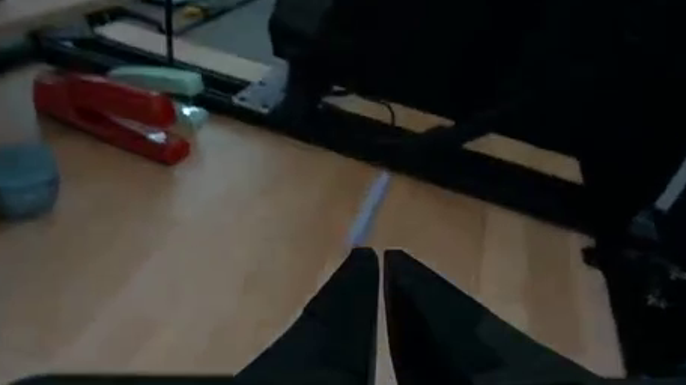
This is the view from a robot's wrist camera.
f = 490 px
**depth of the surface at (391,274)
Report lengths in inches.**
Roughly 3.7 in.

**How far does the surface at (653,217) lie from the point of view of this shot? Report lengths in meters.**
About 0.519 m from the camera.

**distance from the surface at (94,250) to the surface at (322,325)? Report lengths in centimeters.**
I'd say 37.6 cm.

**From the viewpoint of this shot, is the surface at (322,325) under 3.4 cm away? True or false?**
false

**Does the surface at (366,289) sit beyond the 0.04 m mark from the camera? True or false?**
true

